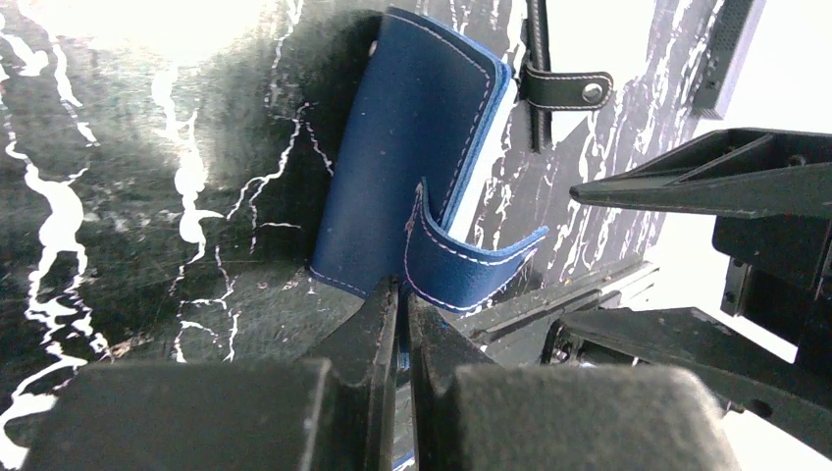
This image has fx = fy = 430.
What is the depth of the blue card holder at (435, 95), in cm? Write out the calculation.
Real size: about 7.5 cm
Opposite edges: (414, 289), (484, 49)
Size in pixels = sqrt((484 - 414)^2 + (289 - 49)^2) = 250 px
Distance = focal length * real size / size in pixels = 430 * 7.5 / 250 = 12.9 cm
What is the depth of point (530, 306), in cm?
36.4
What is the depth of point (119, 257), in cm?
12.2
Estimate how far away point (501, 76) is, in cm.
12.5
